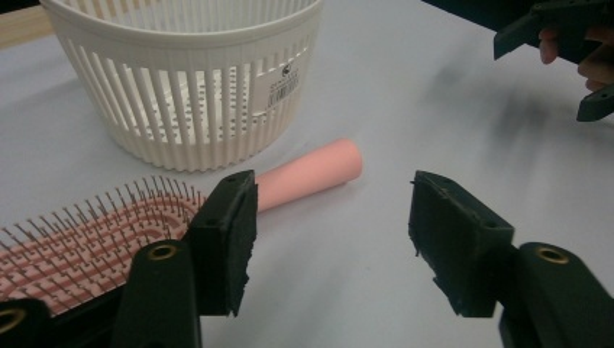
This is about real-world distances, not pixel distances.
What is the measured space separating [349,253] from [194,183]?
0.369 ft

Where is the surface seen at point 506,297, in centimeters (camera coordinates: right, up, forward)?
(4.5, -2.8, 7.0)

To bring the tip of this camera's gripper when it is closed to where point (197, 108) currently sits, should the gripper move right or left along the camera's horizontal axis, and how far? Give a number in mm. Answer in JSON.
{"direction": "left", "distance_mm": 67}

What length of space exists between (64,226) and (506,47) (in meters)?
0.37

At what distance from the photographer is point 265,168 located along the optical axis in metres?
0.23

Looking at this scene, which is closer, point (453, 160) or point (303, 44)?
point (303, 44)

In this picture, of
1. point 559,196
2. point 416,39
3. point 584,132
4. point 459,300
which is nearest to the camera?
point 459,300

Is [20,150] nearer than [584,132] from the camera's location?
Yes

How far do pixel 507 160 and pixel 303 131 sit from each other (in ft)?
0.62

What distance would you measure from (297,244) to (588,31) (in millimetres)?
300

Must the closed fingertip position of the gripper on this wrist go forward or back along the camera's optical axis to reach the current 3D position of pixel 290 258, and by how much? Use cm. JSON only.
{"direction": "forward", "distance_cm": 7.7}

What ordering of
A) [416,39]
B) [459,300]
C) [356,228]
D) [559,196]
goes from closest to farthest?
[459,300] < [356,228] < [559,196] < [416,39]

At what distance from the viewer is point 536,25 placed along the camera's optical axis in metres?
0.27

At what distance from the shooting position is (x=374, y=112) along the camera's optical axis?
0.970ft

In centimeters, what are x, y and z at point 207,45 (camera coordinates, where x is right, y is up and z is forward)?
(-4.4, 5.7, 13.9)

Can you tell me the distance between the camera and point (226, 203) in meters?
0.08

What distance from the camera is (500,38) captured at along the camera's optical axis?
10.95 inches

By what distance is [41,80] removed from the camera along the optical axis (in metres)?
0.24

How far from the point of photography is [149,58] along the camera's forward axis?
0.14 m

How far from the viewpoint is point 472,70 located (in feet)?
1.24

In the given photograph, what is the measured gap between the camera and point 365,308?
0.18 m

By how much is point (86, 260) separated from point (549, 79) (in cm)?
51.1

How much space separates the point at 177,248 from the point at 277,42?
5.04 inches

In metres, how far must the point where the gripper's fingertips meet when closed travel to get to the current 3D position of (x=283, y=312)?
0.09

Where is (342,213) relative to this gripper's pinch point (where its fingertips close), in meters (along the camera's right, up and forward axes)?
(0.015, -0.020, 0.105)

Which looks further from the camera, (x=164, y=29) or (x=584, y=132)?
(x=584, y=132)

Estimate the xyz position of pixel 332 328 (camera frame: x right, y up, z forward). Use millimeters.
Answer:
(14, -84, 170)
